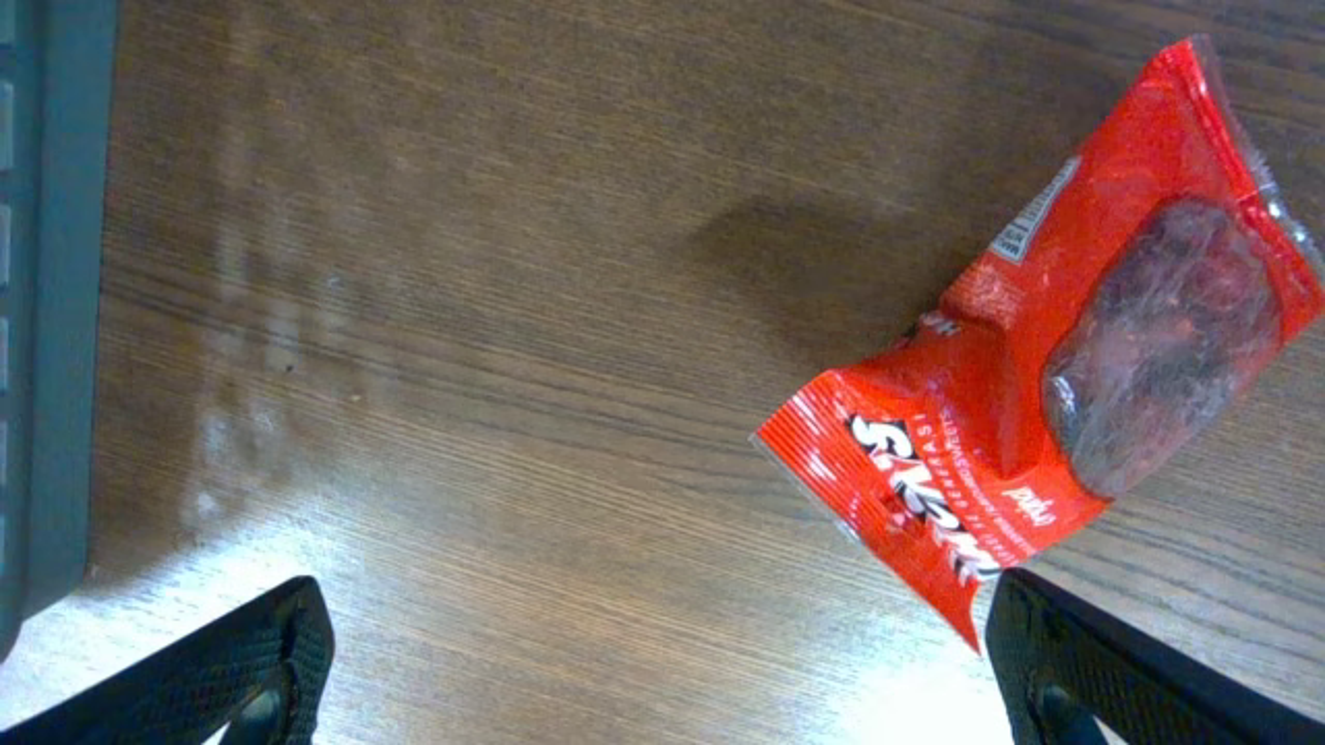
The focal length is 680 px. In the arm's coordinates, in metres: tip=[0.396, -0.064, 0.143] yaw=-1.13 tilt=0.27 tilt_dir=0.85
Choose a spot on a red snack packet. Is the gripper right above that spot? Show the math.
Red snack packet: at (967, 441)
Where the gripper would land: (708, 382)
Error right in the picture ≈ 0.072 m
Error up in the picture ≈ -0.001 m
Picture right, in the arm's axes = (cos(yaw), sin(yaw)) = (cos(-1.13), sin(-1.13)) = (0.427, -0.904)
Picture up, in the arm's axes = (-sin(yaw), cos(yaw)) = (0.904, 0.427)
Move = error right × picture right + error up × picture up = 0.072 × (0.427, -0.904) + (-0.001) × (0.904, 0.427) = (0.030, -0.066) m
Target = tip + move = (0.396, -0.064) + (0.030, -0.066) = (0.426, -0.130) m
Length of the move = √(0.030² + (-0.066)²) = 0.072 m
Lined up (within 0.02 m)? 0.072 ≥ 0.02, so no
